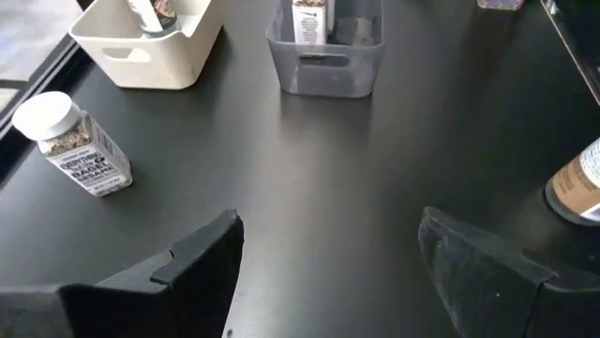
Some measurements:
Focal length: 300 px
To open up the sideways distance to the white-lidded spice jar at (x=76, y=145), should the arm shift right or left as seen by the wrist camera? Answer: right
If this photo were printed and then turned round through a full circle, which side would the white lid be on, right or left? Answer: left
